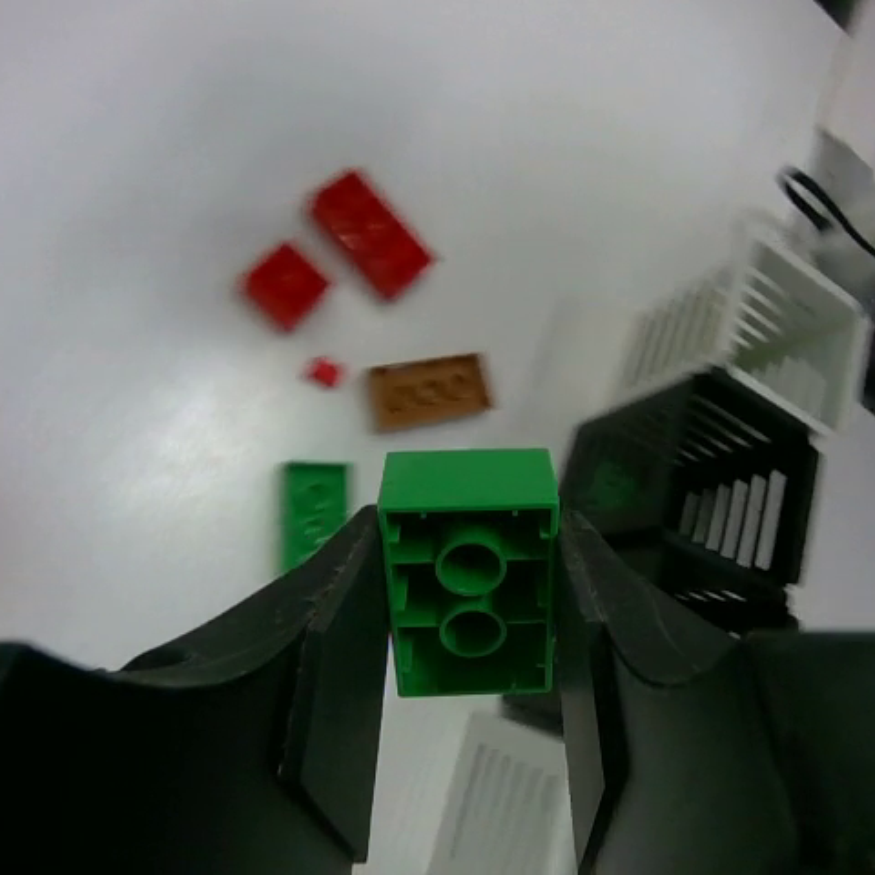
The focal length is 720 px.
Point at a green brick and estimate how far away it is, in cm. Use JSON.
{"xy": [467, 520], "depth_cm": 13.2}
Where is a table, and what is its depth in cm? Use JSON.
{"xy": [119, 128], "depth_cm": 33.4}
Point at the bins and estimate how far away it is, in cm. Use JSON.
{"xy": [719, 458], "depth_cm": 38.0}
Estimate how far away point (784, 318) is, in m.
0.40
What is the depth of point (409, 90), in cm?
40.9
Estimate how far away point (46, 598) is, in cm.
28.2
